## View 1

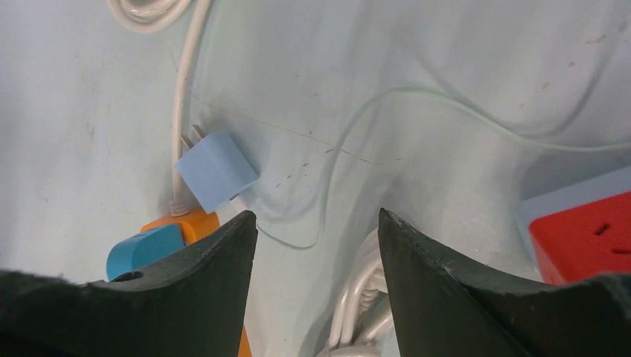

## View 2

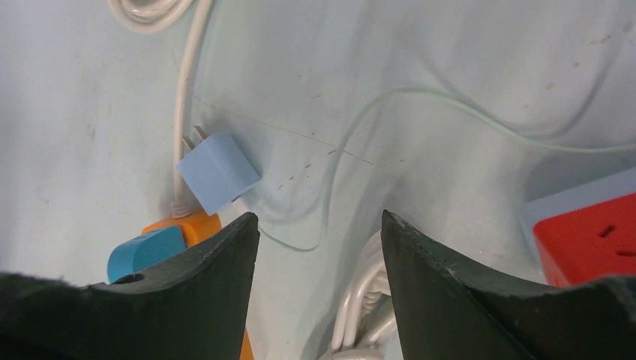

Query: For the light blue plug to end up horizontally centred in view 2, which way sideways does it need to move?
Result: right
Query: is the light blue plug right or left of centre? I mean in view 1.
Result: left
